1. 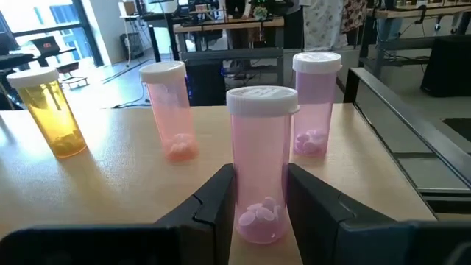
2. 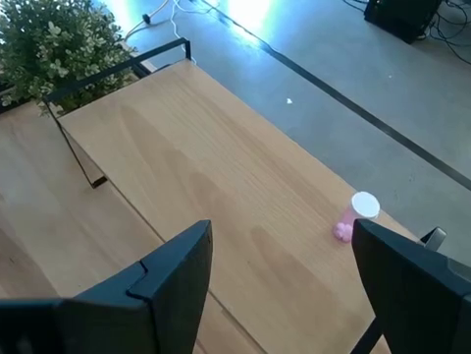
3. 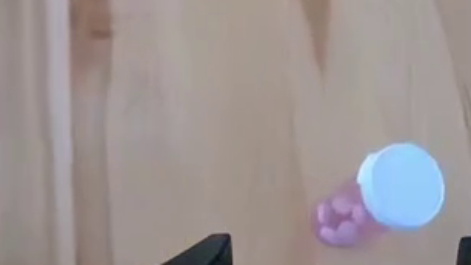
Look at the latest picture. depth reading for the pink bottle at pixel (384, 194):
143 mm.
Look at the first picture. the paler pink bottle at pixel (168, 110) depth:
147 mm.
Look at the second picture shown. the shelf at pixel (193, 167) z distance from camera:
365 mm.
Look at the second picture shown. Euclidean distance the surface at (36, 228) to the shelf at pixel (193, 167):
270 mm.
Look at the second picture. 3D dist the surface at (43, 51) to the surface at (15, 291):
305 mm.
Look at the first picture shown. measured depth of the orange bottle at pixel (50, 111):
163 mm.
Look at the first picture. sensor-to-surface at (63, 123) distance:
171 mm.
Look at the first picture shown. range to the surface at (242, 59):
2918 mm.
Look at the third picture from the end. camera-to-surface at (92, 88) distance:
3577 mm.
